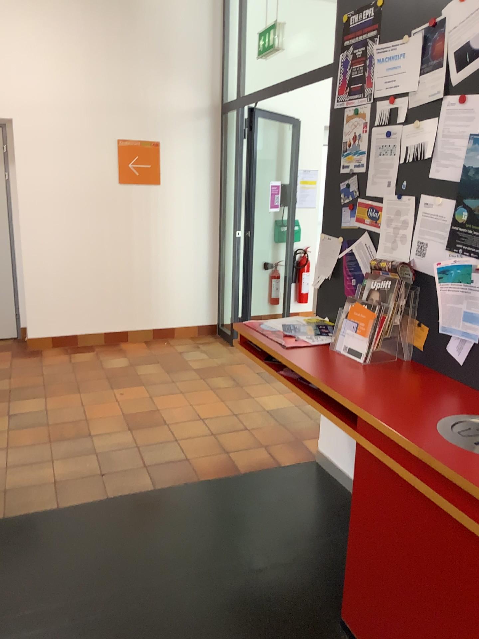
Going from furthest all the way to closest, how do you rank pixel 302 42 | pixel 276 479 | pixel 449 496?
pixel 302 42 → pixel 276 479 → pixel 449 496

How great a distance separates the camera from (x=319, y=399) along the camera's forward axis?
204 centimetres

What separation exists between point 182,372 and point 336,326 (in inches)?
91.5

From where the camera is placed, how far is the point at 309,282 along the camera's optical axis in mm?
3041

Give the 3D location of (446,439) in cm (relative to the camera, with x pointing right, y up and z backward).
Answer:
(59, -36, -151)

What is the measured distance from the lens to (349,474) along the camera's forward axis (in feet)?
9.48

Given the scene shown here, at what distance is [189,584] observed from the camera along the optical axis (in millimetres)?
2152

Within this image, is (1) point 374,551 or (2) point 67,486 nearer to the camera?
(1) point 374,551

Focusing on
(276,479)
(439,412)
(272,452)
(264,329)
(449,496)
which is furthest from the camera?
(272,452)

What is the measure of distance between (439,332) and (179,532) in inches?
58.3

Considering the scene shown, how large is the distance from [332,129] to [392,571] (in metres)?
2.00

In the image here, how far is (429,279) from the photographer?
2080 mm

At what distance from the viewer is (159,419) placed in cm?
365

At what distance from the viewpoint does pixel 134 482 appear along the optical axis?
288 centimetres

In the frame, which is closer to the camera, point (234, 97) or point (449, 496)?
point (449, 496)

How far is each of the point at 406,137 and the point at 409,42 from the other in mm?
372

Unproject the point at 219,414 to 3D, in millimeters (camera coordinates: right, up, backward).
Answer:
(-135, -724, -3766)

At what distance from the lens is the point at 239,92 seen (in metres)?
4.80

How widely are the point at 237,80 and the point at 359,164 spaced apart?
2.79m

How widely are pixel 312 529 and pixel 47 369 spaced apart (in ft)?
9.43

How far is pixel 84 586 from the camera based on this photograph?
2.12m

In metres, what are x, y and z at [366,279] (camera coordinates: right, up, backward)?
(0.56, 0.14, -2.33)

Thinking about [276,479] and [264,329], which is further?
[276,479]
